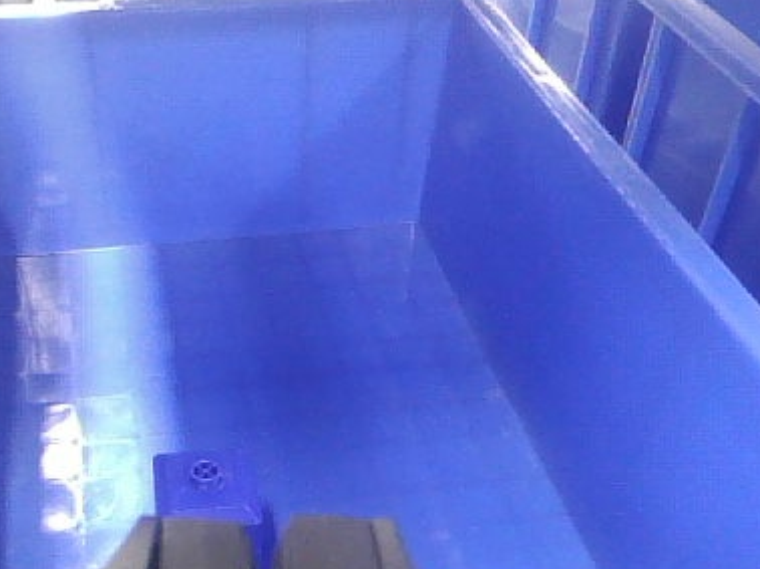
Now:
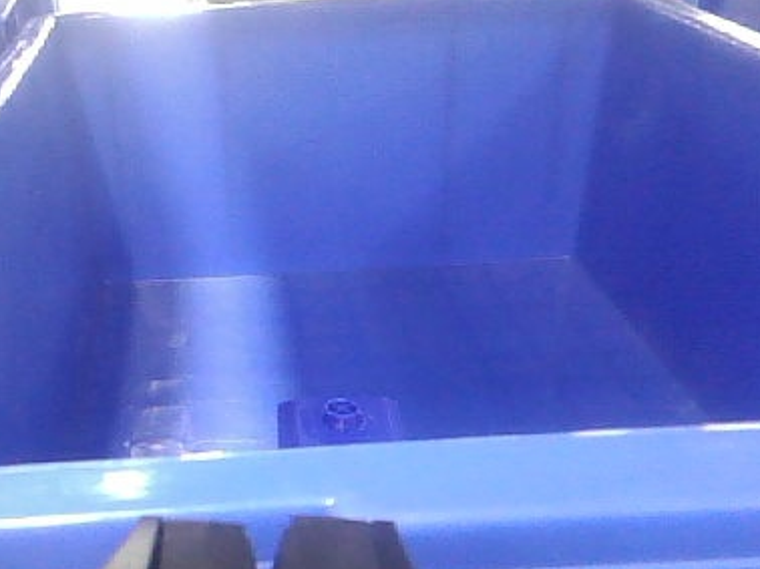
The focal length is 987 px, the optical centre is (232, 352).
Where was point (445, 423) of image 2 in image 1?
[300, 414]
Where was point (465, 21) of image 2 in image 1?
[320, 20]
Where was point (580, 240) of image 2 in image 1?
[423, 209]
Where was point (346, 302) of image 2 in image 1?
[217, 277]
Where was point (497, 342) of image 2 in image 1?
[347, 322]
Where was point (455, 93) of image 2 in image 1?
[312, 84]
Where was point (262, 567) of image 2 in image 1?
out of view
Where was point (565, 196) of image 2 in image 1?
[411, 171]
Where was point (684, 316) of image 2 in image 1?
[499, 313]
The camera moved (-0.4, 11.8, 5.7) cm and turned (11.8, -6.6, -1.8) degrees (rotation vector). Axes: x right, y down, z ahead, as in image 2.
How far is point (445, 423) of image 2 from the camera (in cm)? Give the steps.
Match in image 1: (300, 414)
Lens distortion: small
Without the rotation = (300, 414) rotated by (-11.8, 6.6, 1.8) degrees = (415, 631)
Disparity in y = 631 - 423 = 208 px
Pixels from centre = 631 - 352 = 279 px
Depth = (focal length * move down - pixels from centre * move ahead) / disparity = (987 * 11.8 - 279 * 5.7) / 208 = (11646.6 - 1590.3) / 208 = 10056.3 / 208 = 48.3 cm
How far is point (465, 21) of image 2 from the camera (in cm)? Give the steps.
Match in image 1: (320, 20)
Lens distortion: small
Without the rotation = (320, 20) rotated by (-11.8, 6.6, 1.8) degrees = (437, 235)
Disparity in y = 235 - 21 = 214 px
Pixels from centre = 235 - 352 = -117 px
Depth = (focal length * move down - pixels from centre * move ahead) / disparity = (987 * 11.8 - (-117) * 5.7) / 214 = (11646.6 - (-666.9)) / 214 = 12313.5 / 214 = 57.5 cm
